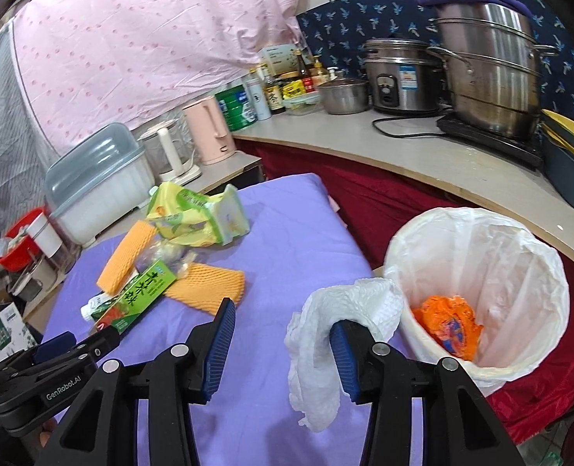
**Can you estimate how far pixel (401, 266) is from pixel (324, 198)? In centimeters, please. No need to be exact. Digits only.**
21

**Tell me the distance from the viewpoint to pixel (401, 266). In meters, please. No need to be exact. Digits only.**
0.26

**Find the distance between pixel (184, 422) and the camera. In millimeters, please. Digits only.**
44

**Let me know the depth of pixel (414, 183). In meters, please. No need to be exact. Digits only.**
0.41

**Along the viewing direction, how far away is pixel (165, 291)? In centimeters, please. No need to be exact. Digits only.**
32

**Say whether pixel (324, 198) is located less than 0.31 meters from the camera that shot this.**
no

